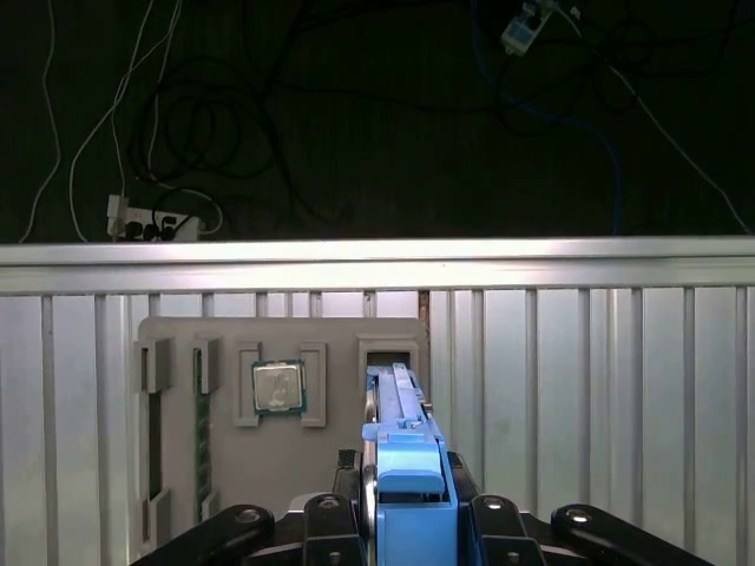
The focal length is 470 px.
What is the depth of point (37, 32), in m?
1.181
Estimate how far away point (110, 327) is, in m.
0.342
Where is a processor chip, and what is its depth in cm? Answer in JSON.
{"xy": [278, 380], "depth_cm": 32.4}
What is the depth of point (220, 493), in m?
0.337
